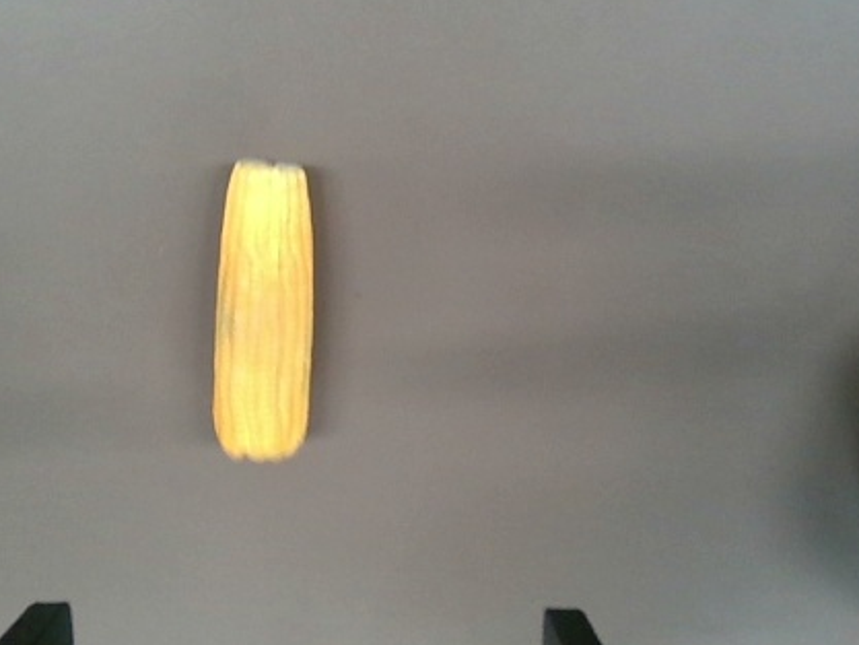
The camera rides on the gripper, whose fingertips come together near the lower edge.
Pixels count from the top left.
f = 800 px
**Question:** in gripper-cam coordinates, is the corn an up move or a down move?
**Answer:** Up

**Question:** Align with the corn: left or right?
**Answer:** Left

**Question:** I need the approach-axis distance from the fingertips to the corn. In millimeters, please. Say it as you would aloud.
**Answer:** Two hundred thirty millimetres

